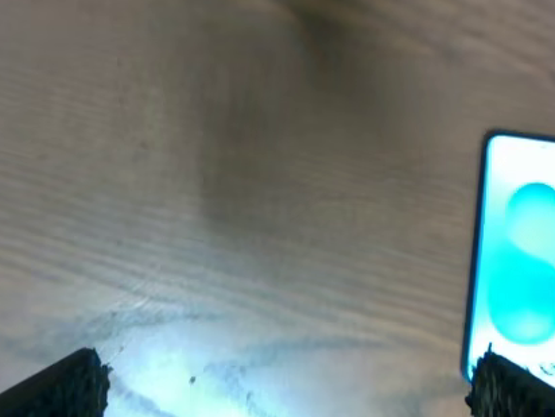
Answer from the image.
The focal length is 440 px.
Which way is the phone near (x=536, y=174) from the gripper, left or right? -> Right
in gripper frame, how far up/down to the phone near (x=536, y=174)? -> Down by 2 centimetres
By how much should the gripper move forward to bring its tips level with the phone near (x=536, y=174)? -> 19 centimetres
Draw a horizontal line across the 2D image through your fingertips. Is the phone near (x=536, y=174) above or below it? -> Above
